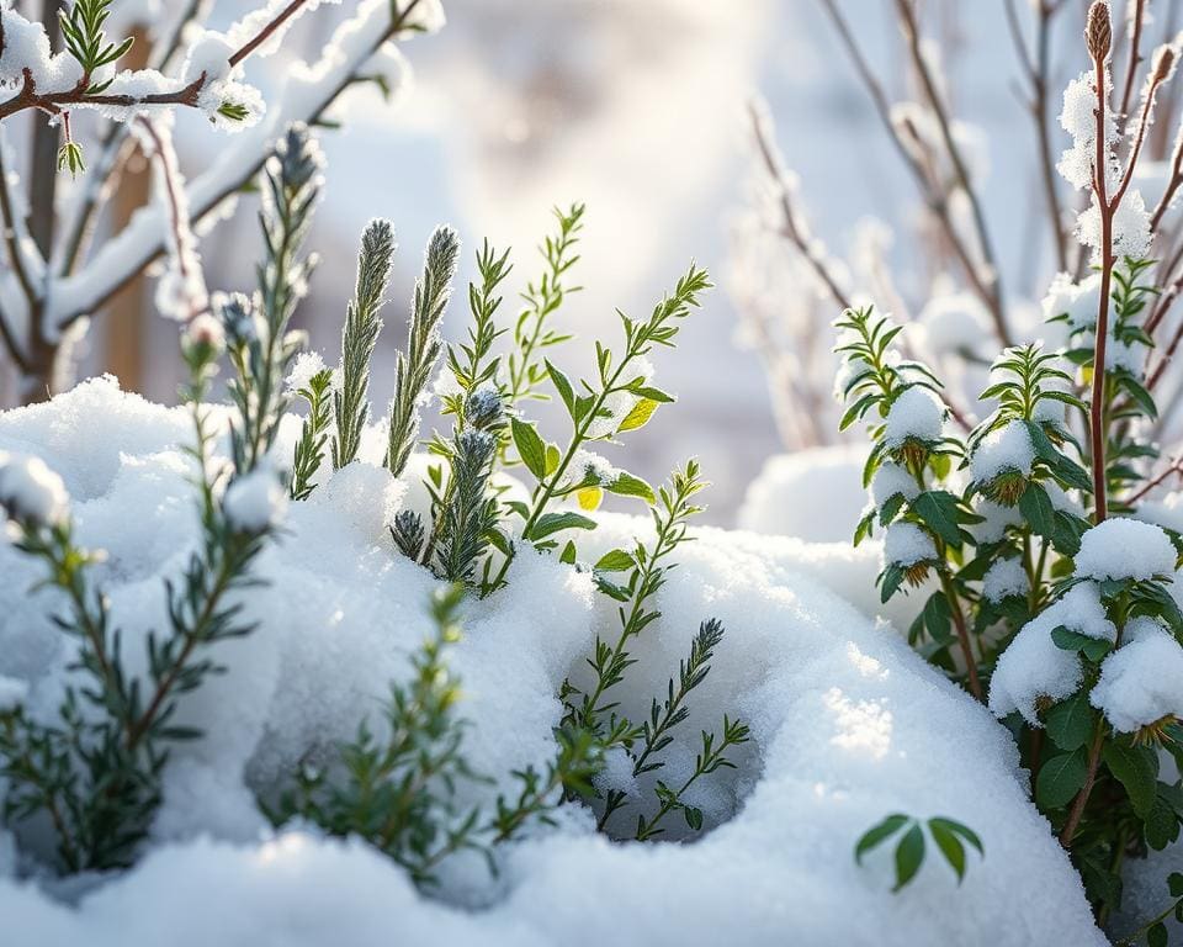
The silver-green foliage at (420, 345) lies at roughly seventy-eight centimetres from the camera.
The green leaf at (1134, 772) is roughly two centimetres across.
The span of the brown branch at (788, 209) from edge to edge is one centimetre.
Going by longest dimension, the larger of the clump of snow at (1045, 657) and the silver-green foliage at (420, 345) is the silver-green foliage.
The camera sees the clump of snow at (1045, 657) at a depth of seventy-five centimetres.
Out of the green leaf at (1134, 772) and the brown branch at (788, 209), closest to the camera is the green leaf.
